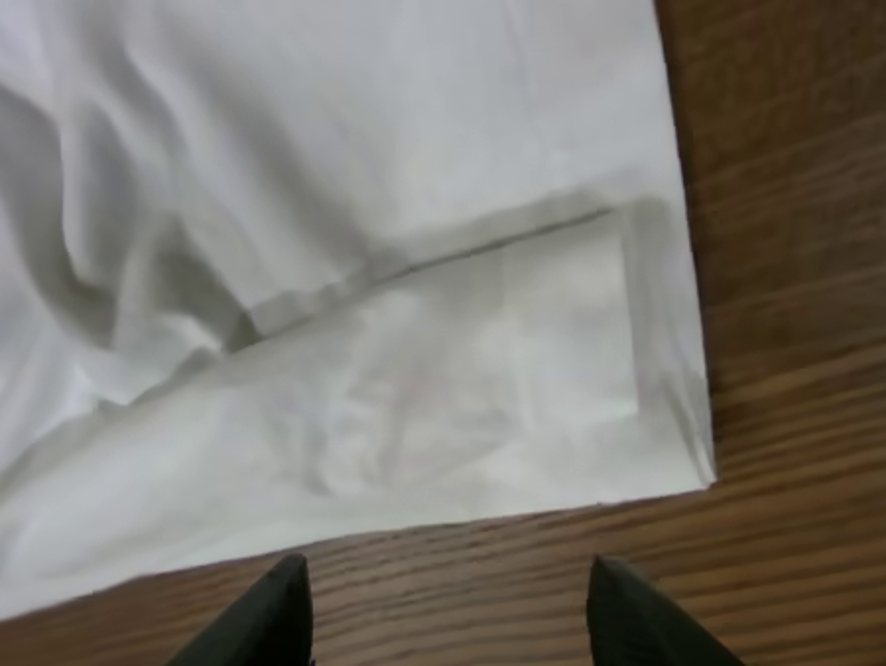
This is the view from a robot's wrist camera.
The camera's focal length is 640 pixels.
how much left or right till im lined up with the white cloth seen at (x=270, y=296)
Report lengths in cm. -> 5.0 centimeters left
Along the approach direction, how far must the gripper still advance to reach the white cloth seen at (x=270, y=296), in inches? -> 3.2 inches
